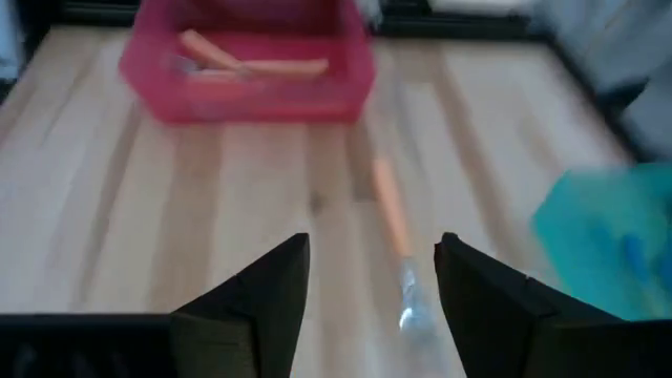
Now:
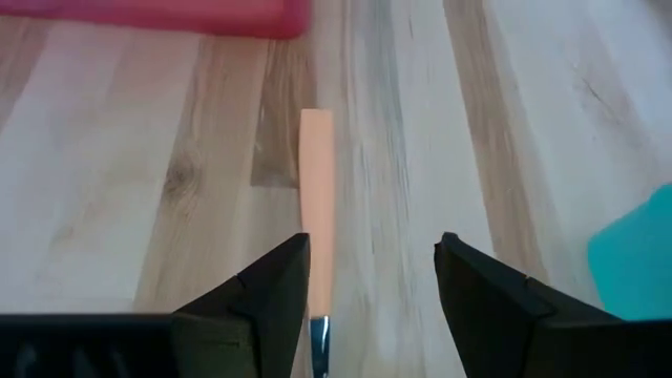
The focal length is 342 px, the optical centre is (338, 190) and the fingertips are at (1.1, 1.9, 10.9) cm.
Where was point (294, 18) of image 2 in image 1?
[353, 112]
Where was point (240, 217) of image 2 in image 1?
[352, 219]
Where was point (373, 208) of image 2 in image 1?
[418, 208]
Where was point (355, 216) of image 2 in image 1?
[410, 213]
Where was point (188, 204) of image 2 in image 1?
[323, 216]
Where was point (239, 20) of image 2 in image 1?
[326, 115]
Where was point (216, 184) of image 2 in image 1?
[335, 204]
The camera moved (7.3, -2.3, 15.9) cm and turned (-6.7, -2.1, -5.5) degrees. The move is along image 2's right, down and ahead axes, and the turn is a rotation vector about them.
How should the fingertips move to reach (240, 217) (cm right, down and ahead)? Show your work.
Same point in image 1: (352, 219)
Lens distortion: small
With the camera's turn undone = (352, 219) rotated by (6.7, 2.1, 5.5) degrees = (364, 181)
Disparity in x = 364 - 240 = 124 px
Pixels from centre = 364 - 338 = 26 px
Depth = (focal length * move right - pixels from centre * move ahead) / disparity = (342 * 7.3 - 26 * 15.9) / 124 = (2496.6 - 413.4) / 124 = 2083.2 / 124 = 16.8 cm
Right of the camera = (x - centre x) * depth / focal length = (240 - 338) * 16.8 / 342 = -4.8 cm
Down from the camera = (y - centre y) * depth / focal length = (217 - 190) * 16.8 / 342 = 1.3 cm
Offset = (right, down, depth) - fingertips = (-4.8, 1.3, 16.8) - (1.1, 1.9, 10.9) = (-5.9, -0.6, 5.9) cm
Between the fingers? no
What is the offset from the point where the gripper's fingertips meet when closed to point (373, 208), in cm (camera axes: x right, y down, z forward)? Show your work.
Same point in image 1: (418, 208)
Lens distortion: small
With the camera's turn undone = (418, 208) rotated by (6.7, 2.1, 5.5) degrees = (431, 176)
Disparity in x = 431 - 373 = 58 px
Pixels from centre = 431 - 338 = 93 px
Depth = (focal length * move right - pixels from centre * move ahead) / disparity = (342 * 7.3 - 93 * 15.9) / 58 = (2496.6 - 1478.7) / 58 = 1017.9 / 58 = 17.6 cm
Right of the camera = (x - centre x) * depth / focal length = (373 - 338) * 17.6 / 342 = 1.8 cm
Down from the camera = (y - centre y) * depth / focal length = (208 - 190) * 17.6 / 342 = 0.9 cm
Offset = (right, down, depth) - fingertips = (1.8, 0.9, 17.6) - (1.1, 1.9, 10.9) = (0.7, -1.0, 6.7) cm
Between the fingers? no
